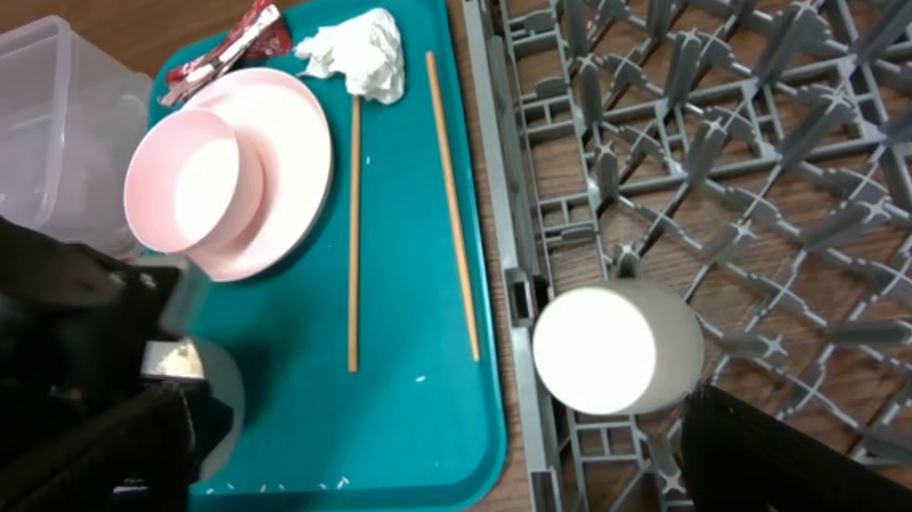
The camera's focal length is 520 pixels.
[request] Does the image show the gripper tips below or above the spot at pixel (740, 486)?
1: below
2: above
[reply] 2
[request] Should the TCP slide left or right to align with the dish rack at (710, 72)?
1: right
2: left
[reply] 1
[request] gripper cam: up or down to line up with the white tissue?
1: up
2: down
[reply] 1
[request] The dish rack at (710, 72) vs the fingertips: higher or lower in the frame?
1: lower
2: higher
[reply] 2
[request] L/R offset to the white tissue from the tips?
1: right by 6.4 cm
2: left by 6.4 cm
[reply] 2
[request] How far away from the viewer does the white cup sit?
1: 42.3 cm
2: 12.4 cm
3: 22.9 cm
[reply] 3
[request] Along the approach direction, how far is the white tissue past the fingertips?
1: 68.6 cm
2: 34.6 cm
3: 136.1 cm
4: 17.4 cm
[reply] 2
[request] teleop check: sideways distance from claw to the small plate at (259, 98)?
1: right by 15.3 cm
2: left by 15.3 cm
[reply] 2
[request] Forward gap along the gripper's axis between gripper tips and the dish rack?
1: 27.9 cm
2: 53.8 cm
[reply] 1
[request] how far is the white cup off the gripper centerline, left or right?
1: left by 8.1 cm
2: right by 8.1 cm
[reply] 2
